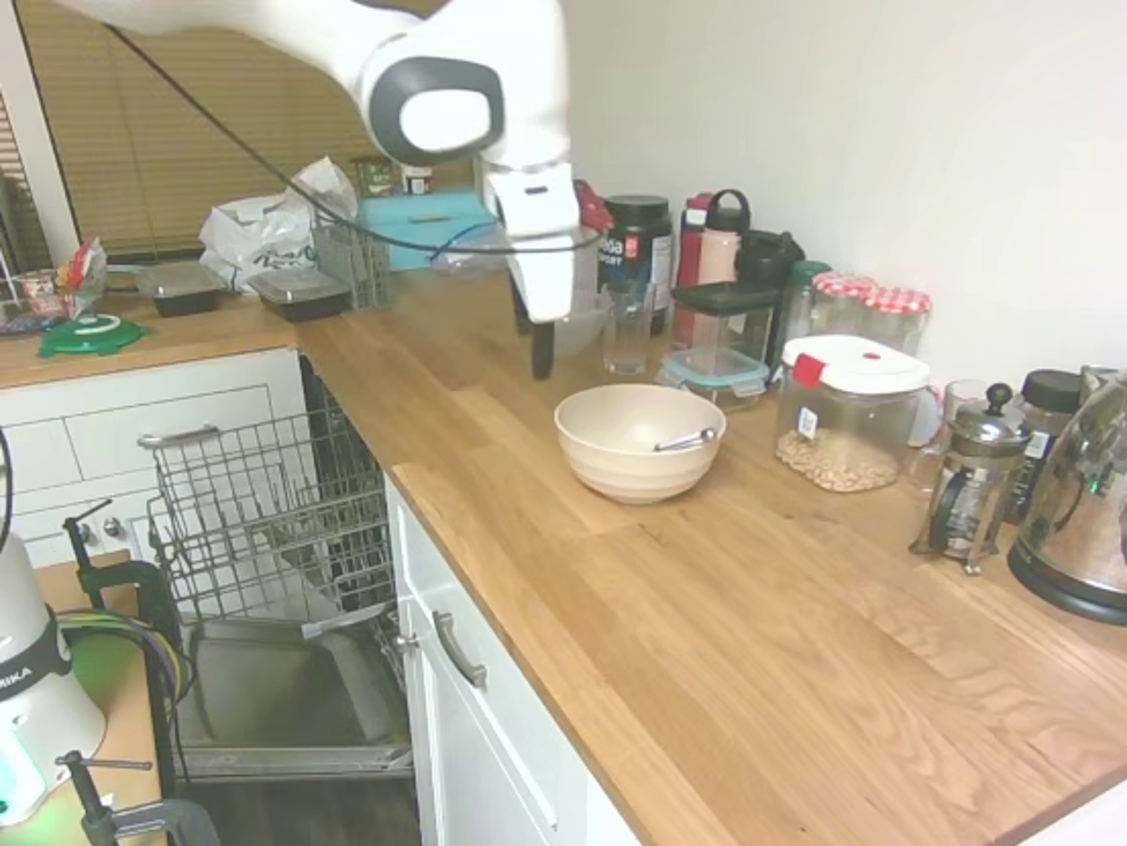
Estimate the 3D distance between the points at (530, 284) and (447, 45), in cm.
19.3
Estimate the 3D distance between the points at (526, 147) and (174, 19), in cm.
27.4
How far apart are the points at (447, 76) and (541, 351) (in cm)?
27.0
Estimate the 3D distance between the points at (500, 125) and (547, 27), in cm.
7.9
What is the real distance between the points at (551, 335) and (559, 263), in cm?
10.2
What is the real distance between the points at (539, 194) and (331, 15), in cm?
22.7
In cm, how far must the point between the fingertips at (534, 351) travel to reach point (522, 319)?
4.4
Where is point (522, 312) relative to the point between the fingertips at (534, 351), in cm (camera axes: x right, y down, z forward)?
-1.4, -4.5, 1.1
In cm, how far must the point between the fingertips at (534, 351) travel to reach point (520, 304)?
5.4
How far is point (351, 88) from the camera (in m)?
0.689
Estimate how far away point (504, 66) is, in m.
0.617
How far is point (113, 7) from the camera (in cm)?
51.6
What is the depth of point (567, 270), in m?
0.686
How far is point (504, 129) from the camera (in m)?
0.640
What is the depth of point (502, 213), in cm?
67.5
